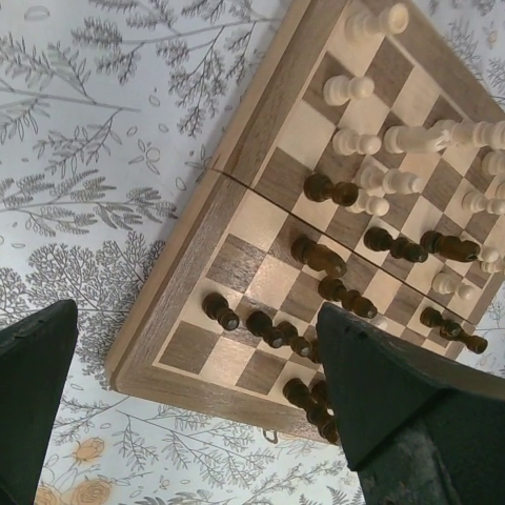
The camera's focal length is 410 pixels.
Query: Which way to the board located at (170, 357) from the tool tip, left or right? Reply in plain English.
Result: The lateral correction needed for the board located at (170, 357) is to the left.
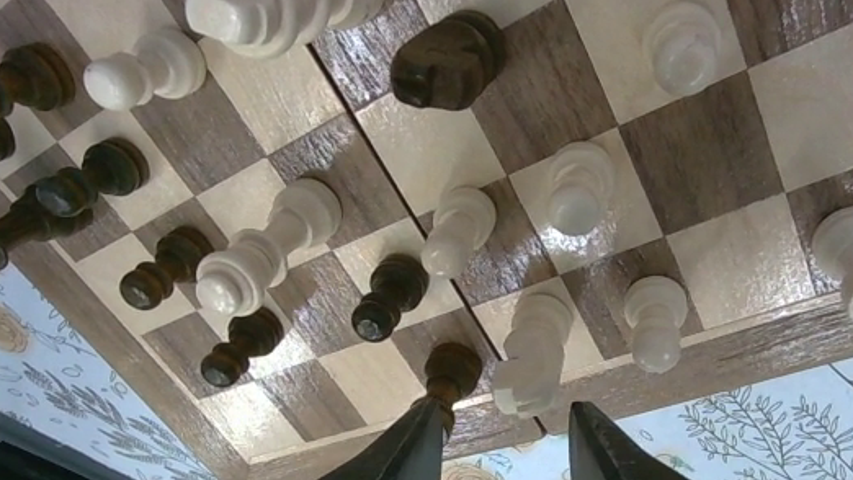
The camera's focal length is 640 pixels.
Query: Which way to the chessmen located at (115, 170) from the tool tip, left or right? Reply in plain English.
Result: The lateral correction needed for the chessmen located at (115, 170) is to the left.
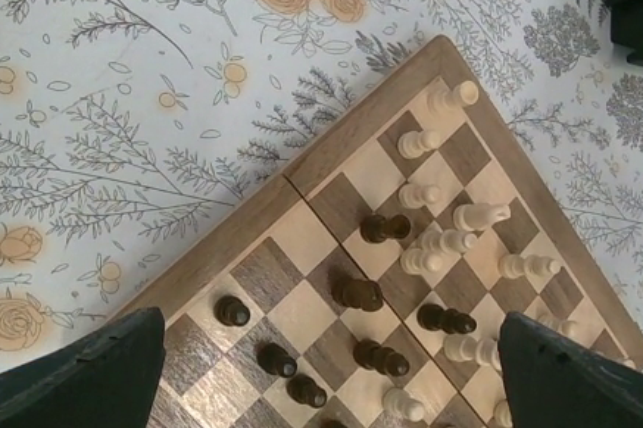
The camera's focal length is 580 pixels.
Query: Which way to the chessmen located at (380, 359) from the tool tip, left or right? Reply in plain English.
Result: The lateral correction needed for the chessmen located at (380, 359) is to the right.
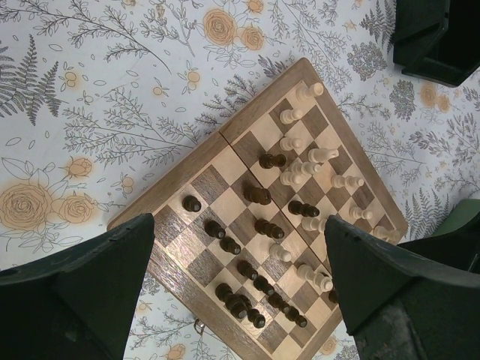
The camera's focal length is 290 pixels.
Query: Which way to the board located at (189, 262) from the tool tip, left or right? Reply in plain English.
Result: The lateral correction needed for the board located at (189, 262) is to the left.
